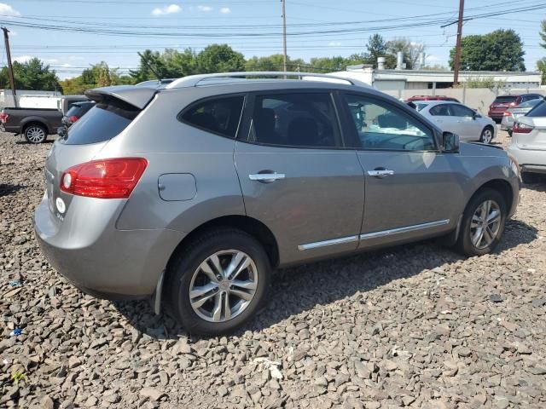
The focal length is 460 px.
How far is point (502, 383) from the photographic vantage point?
278 centimetres

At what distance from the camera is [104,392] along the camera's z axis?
2.69 metres

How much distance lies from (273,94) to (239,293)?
4.87 feet

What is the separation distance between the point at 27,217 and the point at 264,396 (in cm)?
463

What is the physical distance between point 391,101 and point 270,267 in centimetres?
185

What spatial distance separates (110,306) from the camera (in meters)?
3.62

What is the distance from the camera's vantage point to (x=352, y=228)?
371 cm

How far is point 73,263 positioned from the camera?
9.17 ft

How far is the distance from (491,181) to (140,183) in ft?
11.9

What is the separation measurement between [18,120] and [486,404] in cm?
1916

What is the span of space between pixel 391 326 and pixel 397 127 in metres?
1.76

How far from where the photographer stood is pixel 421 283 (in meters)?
4.12

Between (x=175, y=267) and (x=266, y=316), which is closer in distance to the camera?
(x=175, y=267)

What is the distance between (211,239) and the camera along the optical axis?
3.03m

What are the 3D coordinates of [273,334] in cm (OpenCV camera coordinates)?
(0, 94, 330)

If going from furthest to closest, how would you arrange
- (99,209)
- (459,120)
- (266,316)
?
(459,120) → (266,316) → (99,209)

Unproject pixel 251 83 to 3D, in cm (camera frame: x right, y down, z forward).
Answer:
(-16, -89, 335)

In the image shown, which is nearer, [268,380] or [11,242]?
[268,380]

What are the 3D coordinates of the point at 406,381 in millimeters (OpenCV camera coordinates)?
(819, 1086, 2795)

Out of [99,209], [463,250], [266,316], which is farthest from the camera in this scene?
[463,250]

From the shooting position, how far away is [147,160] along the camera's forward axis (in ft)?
9.10

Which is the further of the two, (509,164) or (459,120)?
(459,120)

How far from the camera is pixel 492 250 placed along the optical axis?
192 inches
